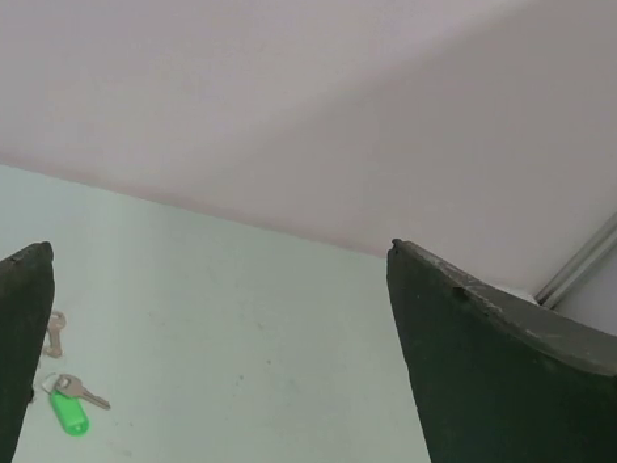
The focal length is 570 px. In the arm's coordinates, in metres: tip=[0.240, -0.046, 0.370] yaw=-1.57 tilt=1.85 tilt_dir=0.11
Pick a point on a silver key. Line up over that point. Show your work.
Silver key: at (70, 387)
Spot straight below the gripper: below the picture
Offset right in the picture: about -0.011 m
Offset up in the picture: about 0.216 m
Picture right, in the arm's axes = (cos(yaw), sin(yaw)) = (cos(-1.57), sin(-1.57)) = (0.001, -1.000)
Picture up, in the arm's axes = (-sin(yaw), cos(yaw)) = (1.000, 0.001)
Move = offset right * picture right + offset up * picture up = -0.011 * (0.001, -1.000) + 0.216 * (1.000, 0.001) = (0.216, 0.011) m
Target = tip + move = (0.240, -0.046) + (0.216, 0.011) = (0.456, -0.035) m
Length of the move = sqrt(0.216^2 + 0.011^2) = 0.216 m
Lined up to begin with (within 0.02 m)? 0.216 >= 0.02, so no
